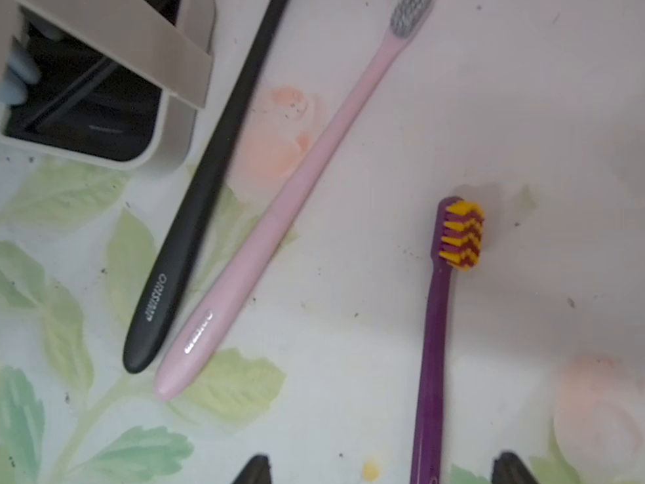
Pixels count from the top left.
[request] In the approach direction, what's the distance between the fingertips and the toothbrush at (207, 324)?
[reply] ~7.9 cm
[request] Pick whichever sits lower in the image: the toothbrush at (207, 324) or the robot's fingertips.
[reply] the robot's fingertips
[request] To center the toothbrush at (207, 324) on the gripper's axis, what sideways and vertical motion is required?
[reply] left by 7.2 cm, then down by 2.7 cm
